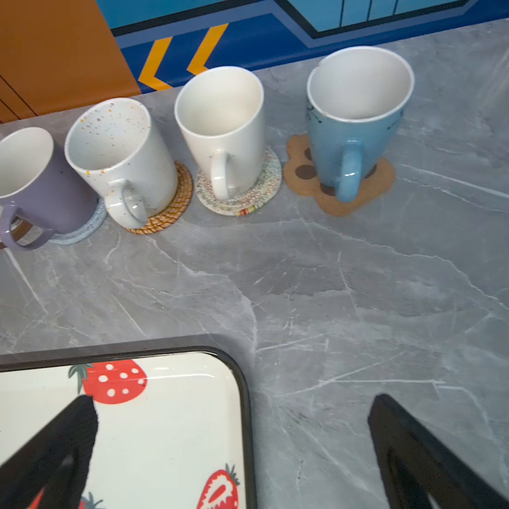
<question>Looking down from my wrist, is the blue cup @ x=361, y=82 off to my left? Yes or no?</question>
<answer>No.</answer>
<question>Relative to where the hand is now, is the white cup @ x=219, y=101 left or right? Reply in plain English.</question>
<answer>For alignment with the white cup @ x=219, y=101, the direction of travel is left.</answer>
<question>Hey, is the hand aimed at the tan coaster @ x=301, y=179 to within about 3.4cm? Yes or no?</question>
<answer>No.</answer>
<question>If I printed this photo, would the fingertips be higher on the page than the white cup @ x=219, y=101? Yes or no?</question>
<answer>No.</answer>
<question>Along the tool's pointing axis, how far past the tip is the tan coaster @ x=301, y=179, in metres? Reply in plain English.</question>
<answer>In the pointing direction, the distance still to close between the jaws and the tan coaster @ x=301, y=179 is 0.264m.</answer>
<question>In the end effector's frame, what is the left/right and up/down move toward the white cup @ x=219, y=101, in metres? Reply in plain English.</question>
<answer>To center the white cup @ x=219, y=101 on the tool axis, the gripper moves 0.014m to the left and 0.080m up.</answer>
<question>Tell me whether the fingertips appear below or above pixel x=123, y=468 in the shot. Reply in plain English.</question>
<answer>The fingertips appear above pixel x=123, y=468 in the shot.</answer>
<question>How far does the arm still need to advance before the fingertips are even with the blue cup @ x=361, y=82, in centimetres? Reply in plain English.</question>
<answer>Along where the gripper points, the separation between its tips and the blue cup @ x=361, y=82 is 23.4cm.</answer>
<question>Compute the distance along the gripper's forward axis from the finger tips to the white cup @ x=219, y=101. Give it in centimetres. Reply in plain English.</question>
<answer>The remaining forward travel before the fingers are even with the white cup @ x=219, y=101 is 26.2cm.</answer>
